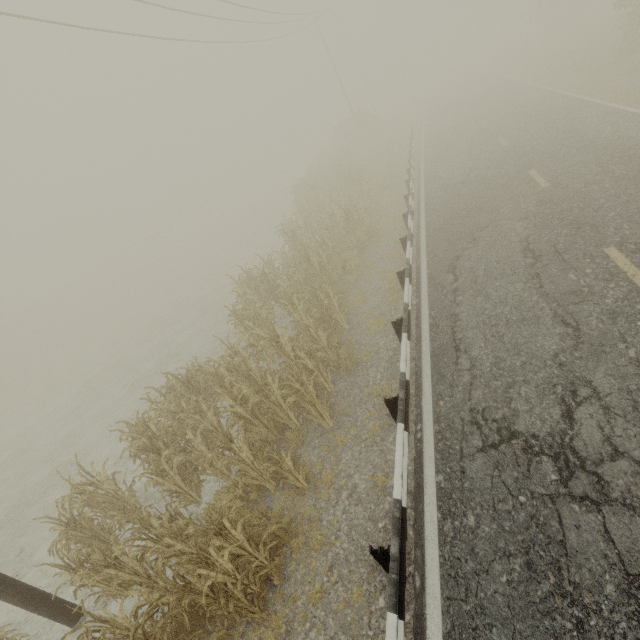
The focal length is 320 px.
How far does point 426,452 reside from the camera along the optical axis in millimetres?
4914

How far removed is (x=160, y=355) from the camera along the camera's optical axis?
14.8 meters

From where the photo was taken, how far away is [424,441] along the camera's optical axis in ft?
16.6

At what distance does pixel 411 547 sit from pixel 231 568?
2.33 meters

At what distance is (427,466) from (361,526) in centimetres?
130

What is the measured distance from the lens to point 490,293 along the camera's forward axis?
6.95m

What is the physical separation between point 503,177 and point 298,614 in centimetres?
1328

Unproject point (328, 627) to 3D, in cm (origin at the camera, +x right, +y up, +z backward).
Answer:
(10, -377, -392)

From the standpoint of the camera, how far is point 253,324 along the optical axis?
8984 millimetres

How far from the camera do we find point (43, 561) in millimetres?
7723

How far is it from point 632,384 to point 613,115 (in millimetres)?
12609

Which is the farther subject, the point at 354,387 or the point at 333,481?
the point at 354,387

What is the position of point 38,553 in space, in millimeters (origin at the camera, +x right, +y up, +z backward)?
(-7065, -5860, -8031)

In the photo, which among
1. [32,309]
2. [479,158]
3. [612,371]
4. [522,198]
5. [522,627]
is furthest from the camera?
[32,309]

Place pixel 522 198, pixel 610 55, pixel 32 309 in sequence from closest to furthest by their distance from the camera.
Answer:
pixel 522 198 → pixel 610 55 → pixel 32 309

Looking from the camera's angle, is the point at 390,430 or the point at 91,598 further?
the point at 91,598

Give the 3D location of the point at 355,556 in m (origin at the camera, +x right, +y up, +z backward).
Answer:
(0.49, -3.24, -4.39)

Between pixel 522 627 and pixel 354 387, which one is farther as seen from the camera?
pixel 354 387

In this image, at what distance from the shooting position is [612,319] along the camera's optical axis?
5.10 metres

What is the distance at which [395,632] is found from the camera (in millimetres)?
2875
